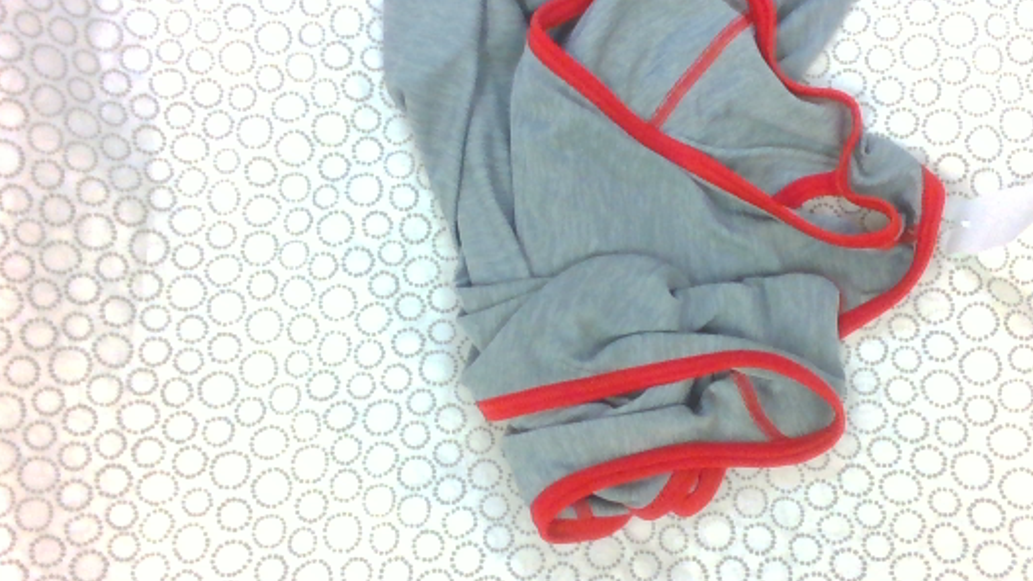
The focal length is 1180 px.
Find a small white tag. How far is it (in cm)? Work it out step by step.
Position in the image: (1002, 214)
Endpoints: (1001, 190), (1013, 242)
Apparent span = √((1013 − 1001)² + (242 − 190)²) = 53 px
Physical span ≈ 2.2 cm
Depth = focal length × physical span / apparent span = 1180 × 2.2 / 53 = 49.0 cm
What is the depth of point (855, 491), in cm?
47.5
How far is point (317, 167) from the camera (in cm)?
50.1
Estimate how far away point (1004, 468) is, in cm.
47.5
